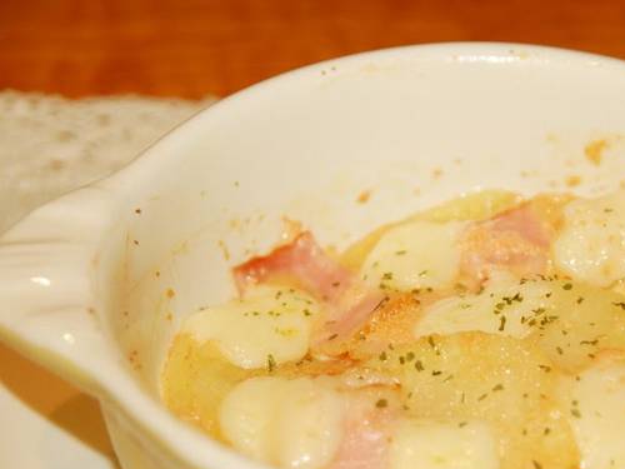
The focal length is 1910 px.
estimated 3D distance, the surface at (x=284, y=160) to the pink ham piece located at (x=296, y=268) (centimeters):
2.1
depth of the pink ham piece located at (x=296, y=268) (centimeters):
37.0
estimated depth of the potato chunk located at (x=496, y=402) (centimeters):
30.9
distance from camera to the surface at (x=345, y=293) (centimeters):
36.3
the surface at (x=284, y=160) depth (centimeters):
36.9
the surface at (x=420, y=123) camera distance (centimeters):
38.0
